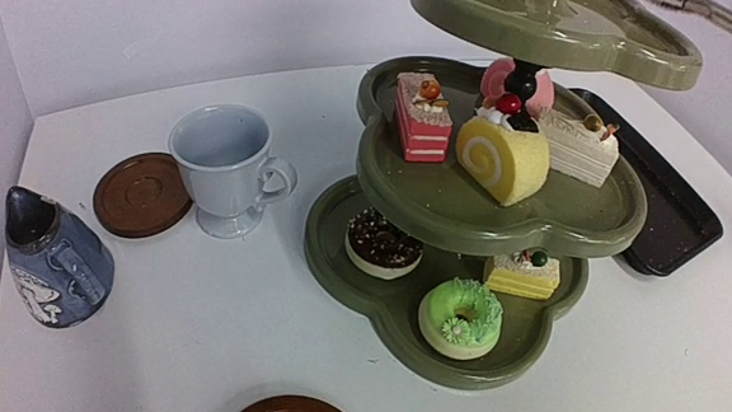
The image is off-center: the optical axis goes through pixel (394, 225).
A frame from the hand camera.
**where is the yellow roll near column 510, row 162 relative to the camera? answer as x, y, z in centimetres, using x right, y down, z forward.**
(7.0, -3.8, 25.0)

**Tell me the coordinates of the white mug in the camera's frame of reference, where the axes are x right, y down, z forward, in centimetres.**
(-15.4, -7.3, 35.7)

